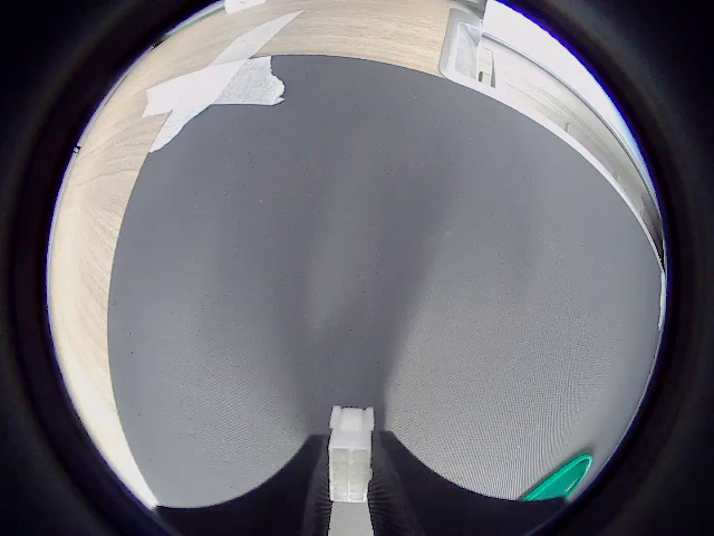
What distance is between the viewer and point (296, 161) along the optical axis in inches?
3.51

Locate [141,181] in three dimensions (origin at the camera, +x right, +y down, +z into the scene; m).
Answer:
(-0.095, -0.042, 0.092)

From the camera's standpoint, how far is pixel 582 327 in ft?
0.27

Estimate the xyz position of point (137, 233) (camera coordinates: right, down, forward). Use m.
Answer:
(-0.089, -0.017, 0.090)

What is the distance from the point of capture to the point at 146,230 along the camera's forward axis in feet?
0.29

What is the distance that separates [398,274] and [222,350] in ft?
0.19

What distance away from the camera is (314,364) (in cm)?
8.6

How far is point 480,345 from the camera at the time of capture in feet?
0.28

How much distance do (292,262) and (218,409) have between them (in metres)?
0.06

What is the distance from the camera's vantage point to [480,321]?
0.280ft

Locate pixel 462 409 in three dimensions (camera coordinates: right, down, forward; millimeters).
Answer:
(31, 41, 84)

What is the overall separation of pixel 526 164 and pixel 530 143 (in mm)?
12

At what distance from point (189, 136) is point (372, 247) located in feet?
0.28

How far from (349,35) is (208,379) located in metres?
0.15

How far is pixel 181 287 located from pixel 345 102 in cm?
8.3

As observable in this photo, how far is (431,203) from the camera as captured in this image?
3.44 inches

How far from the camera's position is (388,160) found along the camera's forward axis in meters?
0.09

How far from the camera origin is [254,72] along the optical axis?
0.09 meters
